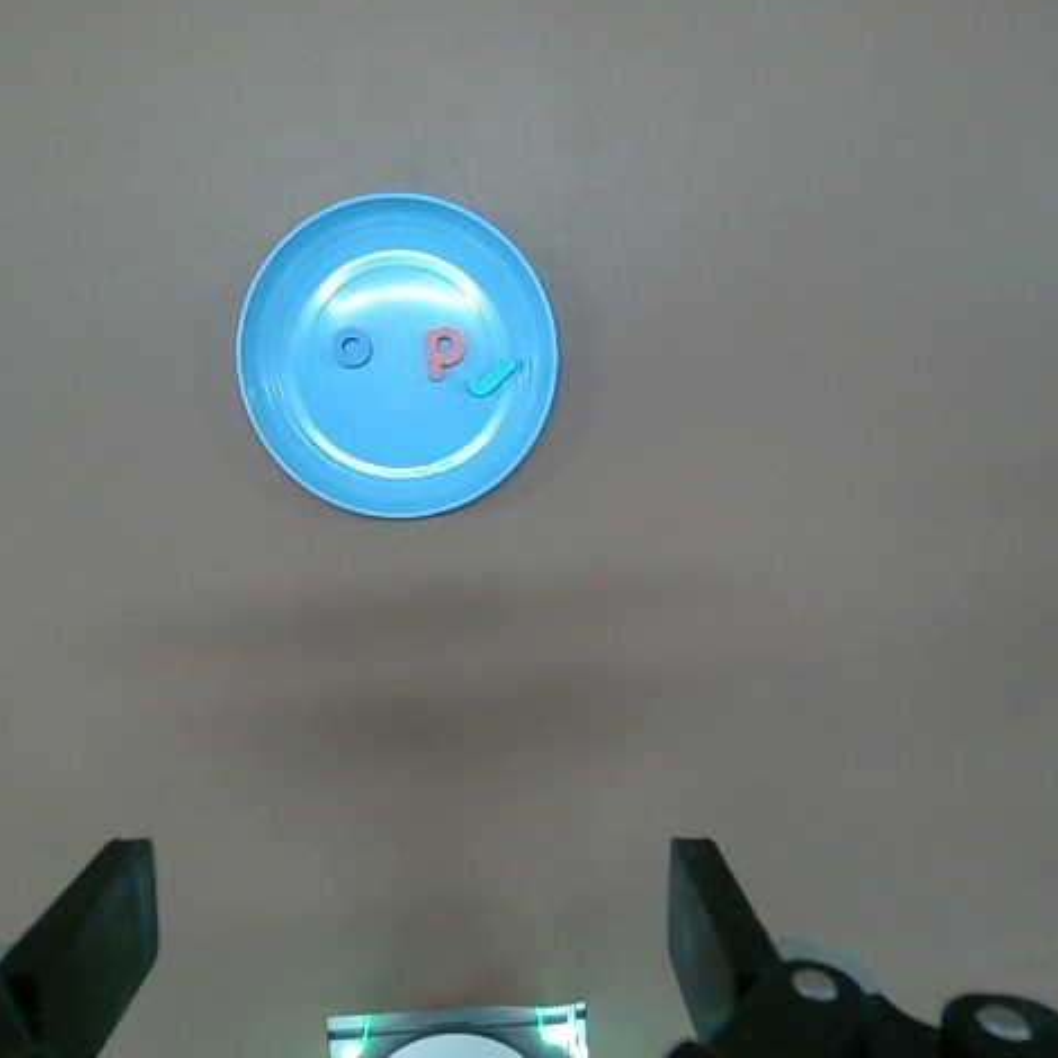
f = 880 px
Quick one: is the blue plate under 30 centimetres wide? (yes/no)
Answer: yes
How far does the blue plate lie from the point of view of this shot? Answer in centimetres. Round it. Say it as you would aloud.
Answer: fifty-five centimetres
